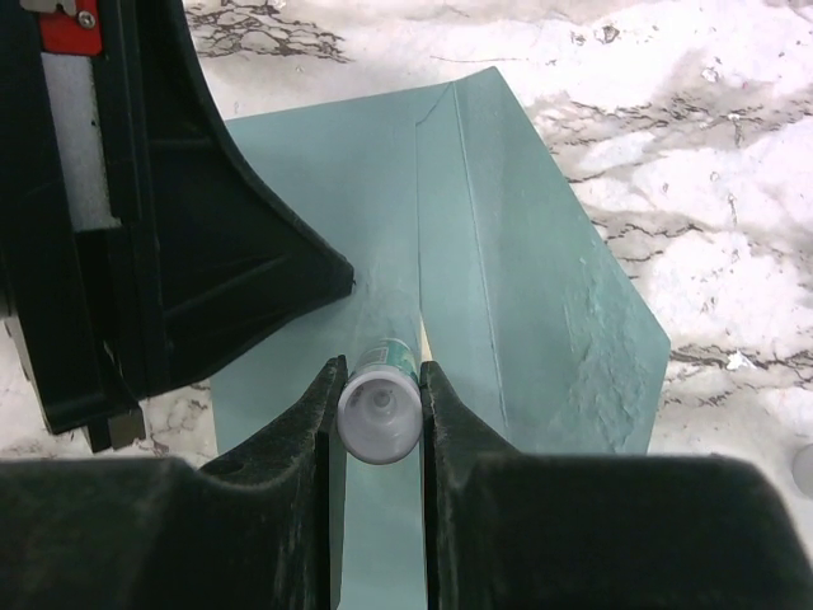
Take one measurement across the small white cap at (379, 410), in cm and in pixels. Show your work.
Real size ≈ 2.1 cm
Edge pixels: (379, 366), (379, 464)
Apparent size = 464 - 366 = 98 px
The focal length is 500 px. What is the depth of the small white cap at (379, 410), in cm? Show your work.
Distance from the camera = focal length · real size / apparent size = 500 · 2.1 / 98 = 10.7 cm
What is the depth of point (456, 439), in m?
0.088
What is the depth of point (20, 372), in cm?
19.9
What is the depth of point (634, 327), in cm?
18.1
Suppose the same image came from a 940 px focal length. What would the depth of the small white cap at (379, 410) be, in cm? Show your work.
Distance from the camera = focal length · real size / apparent size = 940 · 2.1 / 98 = 20.1 cm
